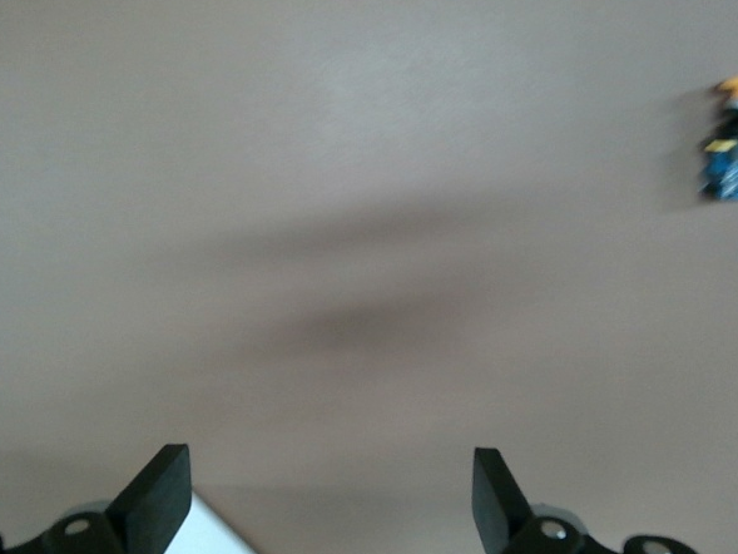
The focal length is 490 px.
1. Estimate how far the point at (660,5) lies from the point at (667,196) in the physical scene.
13.0cm
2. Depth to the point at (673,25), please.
33.2cm
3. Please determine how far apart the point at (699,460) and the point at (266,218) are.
42.2cm
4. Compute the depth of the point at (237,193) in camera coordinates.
37.1cm
